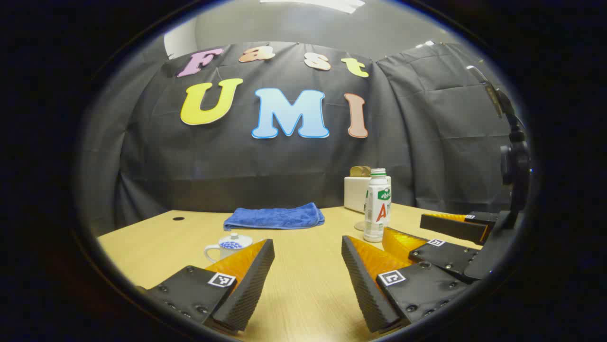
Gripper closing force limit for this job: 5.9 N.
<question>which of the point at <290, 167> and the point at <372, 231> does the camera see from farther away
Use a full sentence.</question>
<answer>Between the point at <290, 167> and the point at <372, 231>, the object deeper in the scene is the point at <290, 167>.</answer>
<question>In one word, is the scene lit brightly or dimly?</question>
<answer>Brightly</answer>
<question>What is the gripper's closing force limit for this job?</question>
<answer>5.9 N</answer>
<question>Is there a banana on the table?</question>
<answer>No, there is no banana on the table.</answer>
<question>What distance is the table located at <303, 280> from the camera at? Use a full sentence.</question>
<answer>Along the camera's viewing axis, the table located at <303, 280> is 0.202 m out.</answer>
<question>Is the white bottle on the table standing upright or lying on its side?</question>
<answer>Standing upright</answer>
